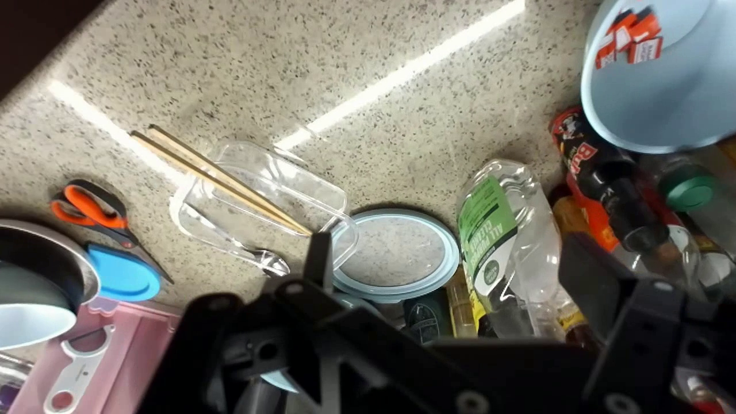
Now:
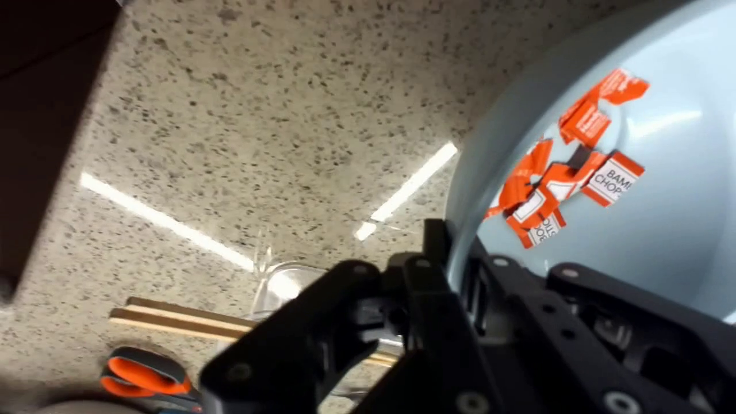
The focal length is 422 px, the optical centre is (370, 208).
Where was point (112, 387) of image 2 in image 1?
[58, 212]
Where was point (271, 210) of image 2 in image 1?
[241, 97]
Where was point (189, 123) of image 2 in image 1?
[202, 20]
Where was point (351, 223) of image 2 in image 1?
[294, 120]
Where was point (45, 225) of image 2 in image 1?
[51, 62]
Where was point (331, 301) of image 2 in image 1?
on the gripper
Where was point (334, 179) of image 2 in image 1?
[292, 86]
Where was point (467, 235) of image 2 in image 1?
moved
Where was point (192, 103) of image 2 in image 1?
[210, 7]
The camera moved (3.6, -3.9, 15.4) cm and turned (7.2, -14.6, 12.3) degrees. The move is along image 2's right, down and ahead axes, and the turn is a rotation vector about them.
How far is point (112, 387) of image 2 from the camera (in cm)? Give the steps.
Match in image 1: (58, 212)
Lens distortion: small
With the camera's turn undone = (58, 212) rotated by (-7.2, 14.6, -12.3) degrees = (208, 309)
Parallax in x = 208 - 112 = 96 px
Pixels from centre = 208 - 370 = -162 px
Depth = (focal length * move right - pixels from centre * move ahead) / parallax = (422 * 3.6 - (-162) * 15.4) / 96 = (1519.2 - (-2494.8)) / 96 = 4014 / 96 = 41.8 cm
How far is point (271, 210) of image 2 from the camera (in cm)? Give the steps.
Match in image 1: (241, 97)
Lens distortion: small
With the camera's turn undone = (241, 97) rotated by (-7.2, 14.6, -12.3) degrees = (340, 173)
Parallax in x = 340 - 271 = 69 px
Pixels from centre = 340 - 370 = -30 px
Depth = (focal length * move right - pixels from centre * move ahead) / parallax = (422 * 3.6 - (-30) * 15.4) / 69 = (1519.2 - (-462)) / 69 = 1981.2 / 69 = 28.7 cm
